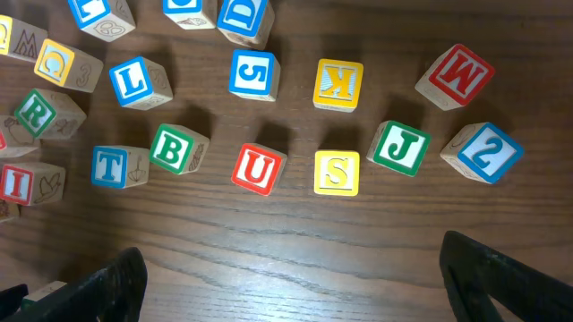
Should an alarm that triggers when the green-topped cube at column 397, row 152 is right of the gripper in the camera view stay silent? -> No
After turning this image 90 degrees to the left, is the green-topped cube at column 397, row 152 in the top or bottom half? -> Top
